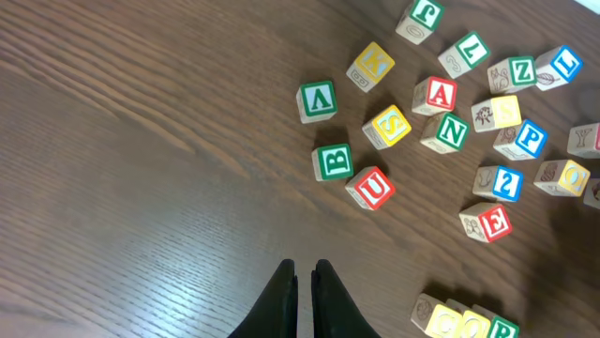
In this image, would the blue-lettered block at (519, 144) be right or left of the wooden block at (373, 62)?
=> right
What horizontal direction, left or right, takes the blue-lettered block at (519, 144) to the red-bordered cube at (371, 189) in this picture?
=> left
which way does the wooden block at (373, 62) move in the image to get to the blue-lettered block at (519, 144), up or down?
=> down
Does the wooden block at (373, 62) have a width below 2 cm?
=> nope
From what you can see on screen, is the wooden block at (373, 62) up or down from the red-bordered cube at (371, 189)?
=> up
